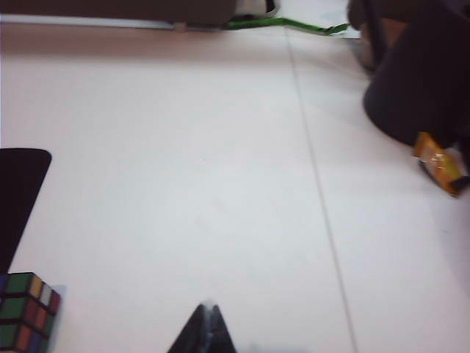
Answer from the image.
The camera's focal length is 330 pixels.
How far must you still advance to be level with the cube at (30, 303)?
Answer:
Around 4.3 in to go.
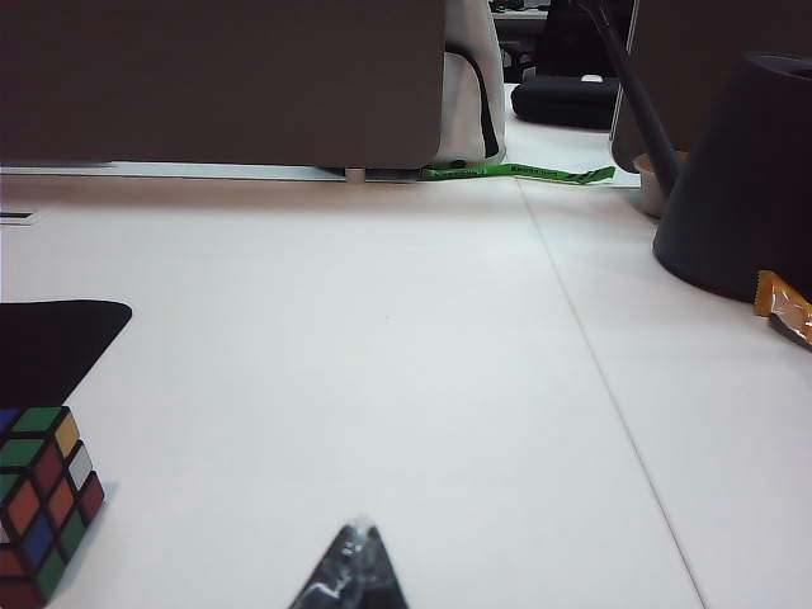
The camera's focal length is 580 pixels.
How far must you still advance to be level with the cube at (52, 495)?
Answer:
Around 3.9 in to go.
